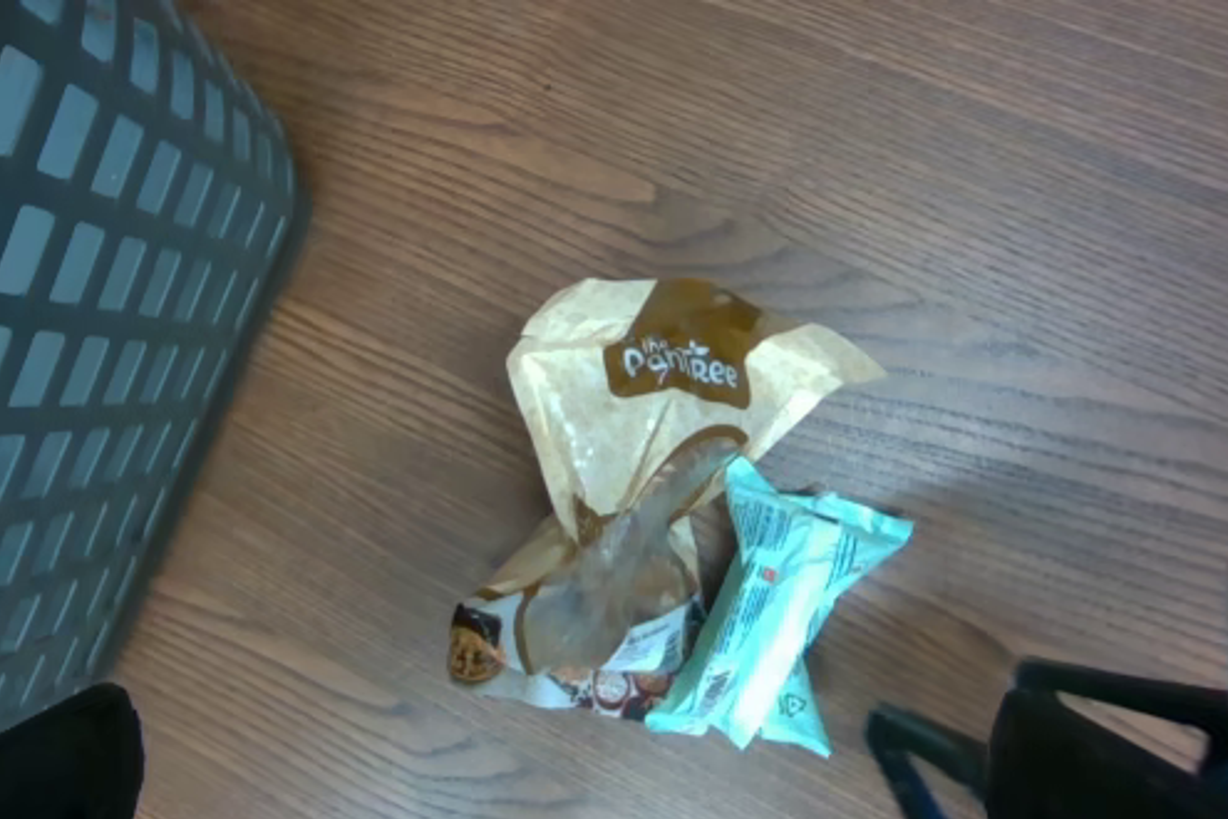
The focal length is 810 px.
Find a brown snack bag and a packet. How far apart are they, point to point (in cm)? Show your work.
Brown snack bag: pixel (668, 380), depth ≈ 32.5 cm
Packet: pixel (812, 537), depth ≈ 34.5 cm
Offset across the image ≈ 9.2 cm
Depth offset = 34.5 - 32.5 = 2.0 cm
Distance = √(offset across the image² + depth offset²) = √(9.2² + 2.0²) = 9.4 cm
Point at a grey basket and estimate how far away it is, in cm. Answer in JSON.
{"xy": [35, 202], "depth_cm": 23.7}
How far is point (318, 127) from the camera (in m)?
0.410
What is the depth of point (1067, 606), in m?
0.360
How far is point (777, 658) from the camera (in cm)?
33.3
